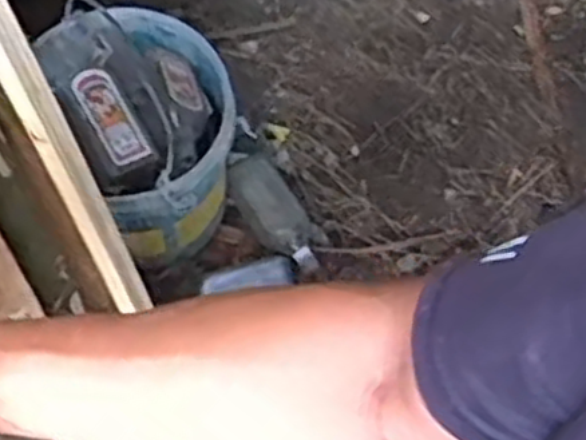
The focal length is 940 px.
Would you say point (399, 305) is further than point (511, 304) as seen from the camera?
Yes

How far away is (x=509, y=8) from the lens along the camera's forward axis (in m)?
1.88

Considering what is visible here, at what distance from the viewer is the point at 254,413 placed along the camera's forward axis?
15.90 inches

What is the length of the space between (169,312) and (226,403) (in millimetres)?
51

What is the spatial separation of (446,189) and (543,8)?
0.47m

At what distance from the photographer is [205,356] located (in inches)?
16.04

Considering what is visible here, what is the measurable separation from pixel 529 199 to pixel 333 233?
38.3 centimetres

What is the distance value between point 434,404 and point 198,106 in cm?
105.6

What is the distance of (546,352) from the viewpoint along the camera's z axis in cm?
30.0

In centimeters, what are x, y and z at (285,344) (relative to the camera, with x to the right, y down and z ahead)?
(-0.3, 5.3, 39.8)

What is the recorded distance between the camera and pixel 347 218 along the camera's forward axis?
1664 millimetres

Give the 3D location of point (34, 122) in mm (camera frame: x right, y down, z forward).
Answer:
(-160, -60, 598)

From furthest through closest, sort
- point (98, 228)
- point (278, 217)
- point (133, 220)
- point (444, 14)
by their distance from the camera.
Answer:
point (444, 14), point (278, 217), point (133, 220), point (98, 228)

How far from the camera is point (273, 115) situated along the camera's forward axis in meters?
1.72

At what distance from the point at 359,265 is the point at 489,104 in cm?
41.3

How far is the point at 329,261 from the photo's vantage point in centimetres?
159.0

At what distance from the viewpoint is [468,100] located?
175.7cm

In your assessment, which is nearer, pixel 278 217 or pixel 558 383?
pixel 558 383

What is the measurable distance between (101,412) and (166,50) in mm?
1070

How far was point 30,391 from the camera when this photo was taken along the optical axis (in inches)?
17.10

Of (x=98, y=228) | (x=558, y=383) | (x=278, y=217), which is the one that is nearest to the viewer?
(x=558, y=383)

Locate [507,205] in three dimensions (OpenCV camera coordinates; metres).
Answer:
(0.395, -0.027, 1.712)

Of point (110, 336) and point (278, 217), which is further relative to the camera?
point (278, 217)
